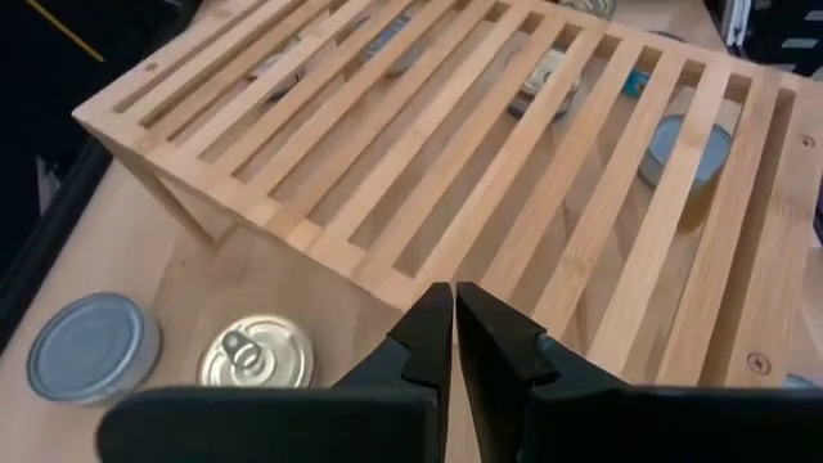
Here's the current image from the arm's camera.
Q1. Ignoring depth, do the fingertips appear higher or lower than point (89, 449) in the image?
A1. higher

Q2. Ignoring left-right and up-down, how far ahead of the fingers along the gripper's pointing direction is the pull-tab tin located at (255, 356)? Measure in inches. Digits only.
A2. 6.4

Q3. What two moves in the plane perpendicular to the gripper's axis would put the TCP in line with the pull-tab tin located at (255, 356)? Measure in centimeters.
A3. left: 12.9; down: 13.5

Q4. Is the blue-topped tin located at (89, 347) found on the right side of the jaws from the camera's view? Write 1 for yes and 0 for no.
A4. 0

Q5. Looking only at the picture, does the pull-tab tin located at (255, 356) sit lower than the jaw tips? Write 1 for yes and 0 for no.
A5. 1

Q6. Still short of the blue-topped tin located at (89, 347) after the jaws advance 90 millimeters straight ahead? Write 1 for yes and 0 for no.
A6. 1

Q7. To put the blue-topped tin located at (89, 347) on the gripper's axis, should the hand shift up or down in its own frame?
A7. down

